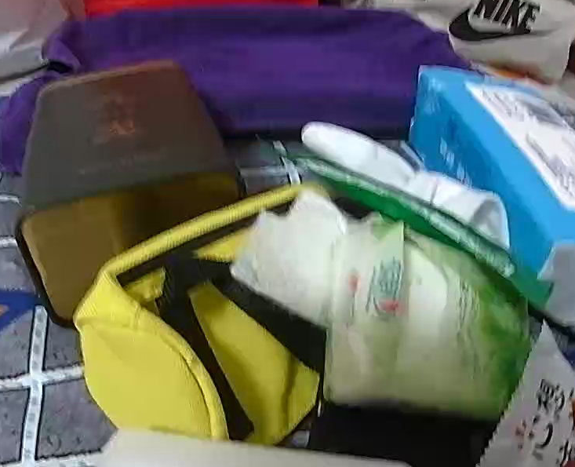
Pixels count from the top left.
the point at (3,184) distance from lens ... 246 millimetres
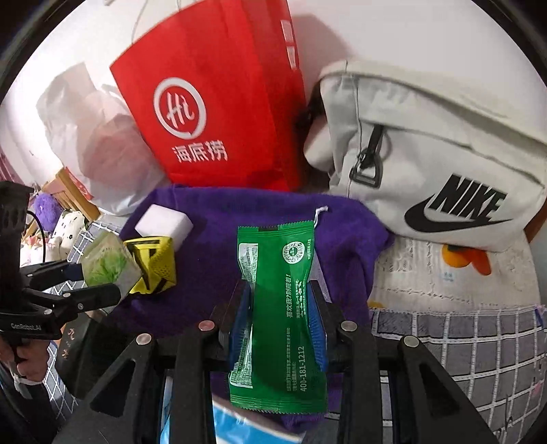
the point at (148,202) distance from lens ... 304 millimetres
